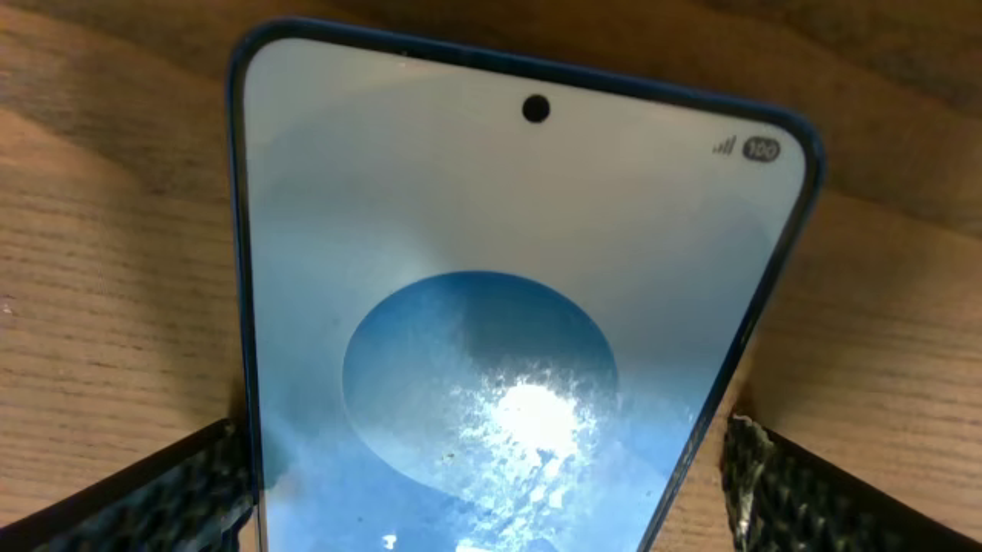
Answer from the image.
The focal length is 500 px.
What planar nudge makes the fingers point straight at the phone @ (519, 216)? A rough figure will do.

Right: 4 millimeters, up: 50 millimeters.

Checking: how far is the phone @ (519, 216) from my camera right now? A rough figure will do.

66 millimeters.

